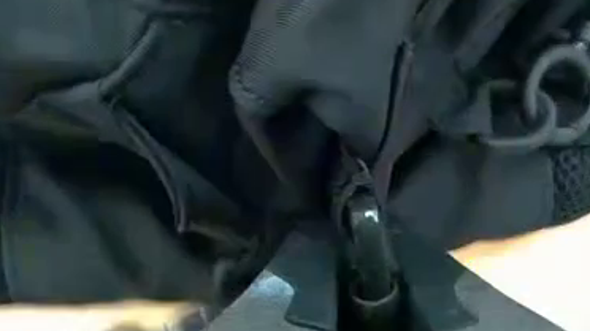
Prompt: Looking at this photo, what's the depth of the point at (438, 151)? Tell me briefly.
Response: The depth is 14.4 cm.

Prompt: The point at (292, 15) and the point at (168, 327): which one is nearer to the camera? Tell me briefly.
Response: The point at (292, 15).

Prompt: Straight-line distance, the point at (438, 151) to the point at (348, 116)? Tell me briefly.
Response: approx 6.1 cm

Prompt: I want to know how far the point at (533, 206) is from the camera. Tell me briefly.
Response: It's roughly 15.5 cm from the lens.

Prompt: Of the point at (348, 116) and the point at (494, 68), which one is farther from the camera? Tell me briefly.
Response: My answer is the point at (494, 68).

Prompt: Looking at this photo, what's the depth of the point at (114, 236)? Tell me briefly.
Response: 15.5 cm from the camera.

